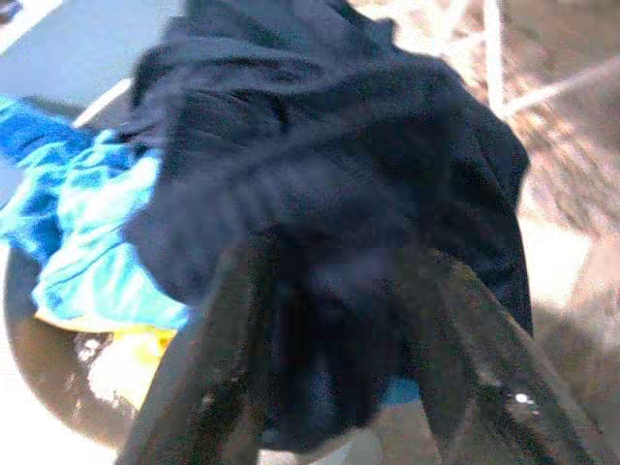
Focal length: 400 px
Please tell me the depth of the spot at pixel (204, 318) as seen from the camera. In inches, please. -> 2.6 inches
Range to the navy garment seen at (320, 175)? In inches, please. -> 4.2 inches
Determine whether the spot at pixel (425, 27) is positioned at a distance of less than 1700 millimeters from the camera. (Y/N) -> Y
